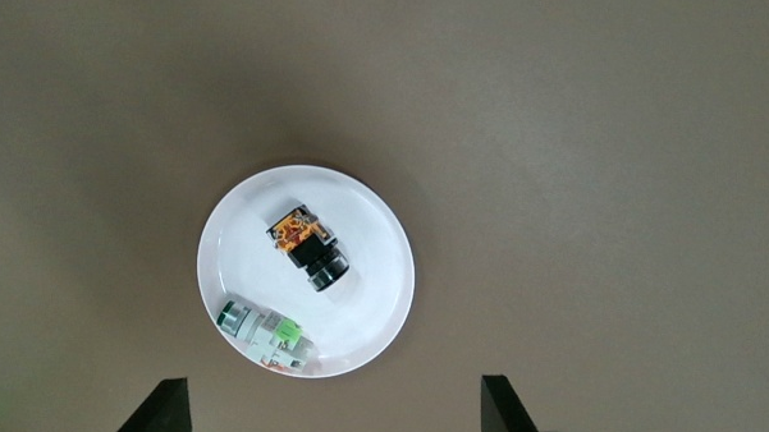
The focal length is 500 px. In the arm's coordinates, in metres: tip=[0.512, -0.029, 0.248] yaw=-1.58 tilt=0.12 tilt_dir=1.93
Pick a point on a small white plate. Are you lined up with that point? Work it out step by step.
Small white plate: pixel (370, 240)
Where the gripper would land: (386, 229)
Error right in the image ~ -0.014 m
Error up in the image ~ -0.010 m
Image right, in the arm's axes = (cos(yaw), sin(yaw)) = (cos(-1.58), sin(-1.58)) = (-0.009, -1.000)
Image up, in the arm's axes = (-sin(yaw), cos(yaw)) = (1.000, -0.009)
Move = error right * image right + error up * image up = -0.014 * (-0.009, -1.000) + (-0.010) * (1.000, -0.009) = (-0.010, 0.014) m
Goal = tip + move = (0.512, -0.029) + (-0.010, 0.014) = (0.502, -0.015) m
Distance to move = sqrt((-0.010)**2 + 0.014**2) = 0.017 m
Lined up (within 0.02 m)? 0.017 < 0.02, so yes
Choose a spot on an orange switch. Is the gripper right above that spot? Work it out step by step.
Orange switch: pixel (305, 246)
Where the gripper would land: (386, 229)
Error right in the image ~ -0.064 m
Error up in the image ~ -0.009 m
Image right, in the arm's axes = (cos(yaw), sin(yaw)) = (cos(-1.58), sin(-1.58)) = (-0.009, -1.000)
Image up, in the arm's axes = (-sin(yaw), cos(yaw)) = (1.000, -0.009)
Move = error right * image right + error up * image up = -0.064 * (-0.009, -1.000) + (-0.009) * (1.000, -0.009) = (-0.008, 0.064) m
Goal = tip + move = (0.512, -0.029) + (-0.008, 0.064) = (0.504, 0.035) m
Distance to move = sqrt((-0.008)**2 + 0.064**2) = 0.064 m
Lined up (within 0.02 m)? 0.064 >= 0.02, so no
